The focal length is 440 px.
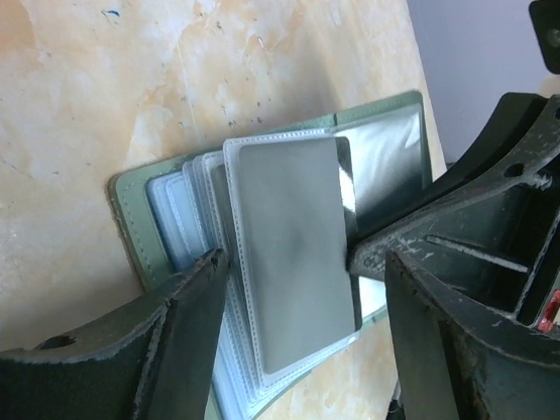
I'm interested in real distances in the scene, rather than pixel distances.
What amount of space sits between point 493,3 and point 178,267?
493mm

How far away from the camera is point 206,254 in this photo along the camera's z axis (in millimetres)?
140

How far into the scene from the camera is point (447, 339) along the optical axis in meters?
0.08

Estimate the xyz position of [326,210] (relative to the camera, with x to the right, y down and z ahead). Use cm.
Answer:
(1.9, 0.0, 17.7)

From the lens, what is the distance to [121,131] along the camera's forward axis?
136mm

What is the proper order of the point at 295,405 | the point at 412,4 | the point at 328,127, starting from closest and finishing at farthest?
the point at 328,127 → the point at 295,405 → the point at 412,4

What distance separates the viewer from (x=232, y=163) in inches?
5.94

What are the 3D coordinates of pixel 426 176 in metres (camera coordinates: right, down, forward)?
(0.073, -0.017, 0.214)

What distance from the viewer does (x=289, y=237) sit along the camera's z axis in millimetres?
167

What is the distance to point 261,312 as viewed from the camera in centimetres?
16.1

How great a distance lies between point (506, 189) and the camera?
0.17 meters

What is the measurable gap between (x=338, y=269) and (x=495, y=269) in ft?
0.25

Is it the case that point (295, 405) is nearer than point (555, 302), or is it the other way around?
point (555, 302)

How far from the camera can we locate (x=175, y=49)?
0.523ft

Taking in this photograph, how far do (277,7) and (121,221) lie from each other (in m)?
0.15

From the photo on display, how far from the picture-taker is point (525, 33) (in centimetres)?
47.4

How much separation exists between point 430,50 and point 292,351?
47.1 cm

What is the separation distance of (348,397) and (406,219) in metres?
0.12

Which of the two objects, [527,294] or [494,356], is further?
[527,294]

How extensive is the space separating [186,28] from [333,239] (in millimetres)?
101

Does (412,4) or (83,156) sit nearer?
(83,156)

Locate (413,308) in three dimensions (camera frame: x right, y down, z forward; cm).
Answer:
(3.3, 2.5, 10.8)

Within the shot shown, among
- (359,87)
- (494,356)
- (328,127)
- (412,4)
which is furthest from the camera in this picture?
(412,4)
